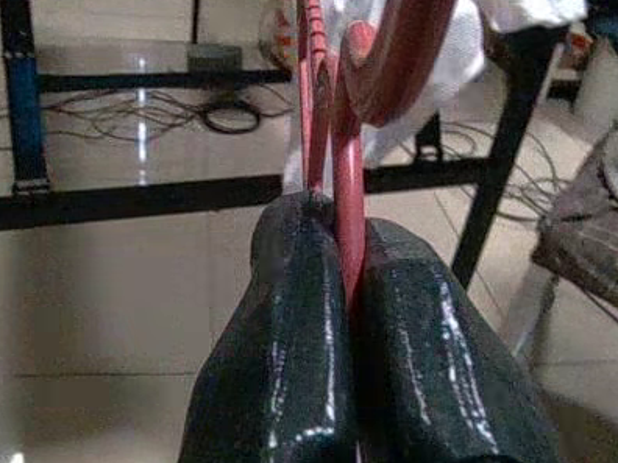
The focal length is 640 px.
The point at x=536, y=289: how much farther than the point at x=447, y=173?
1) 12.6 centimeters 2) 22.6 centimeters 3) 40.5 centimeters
1
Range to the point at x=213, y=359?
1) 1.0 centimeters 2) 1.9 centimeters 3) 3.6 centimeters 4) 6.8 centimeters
4
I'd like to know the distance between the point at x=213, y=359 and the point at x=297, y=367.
1.1 centimeters.
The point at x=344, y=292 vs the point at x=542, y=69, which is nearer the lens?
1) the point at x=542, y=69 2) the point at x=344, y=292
2
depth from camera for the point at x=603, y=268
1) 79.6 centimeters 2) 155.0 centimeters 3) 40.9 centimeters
1
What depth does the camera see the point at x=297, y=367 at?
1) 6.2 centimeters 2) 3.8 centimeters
1
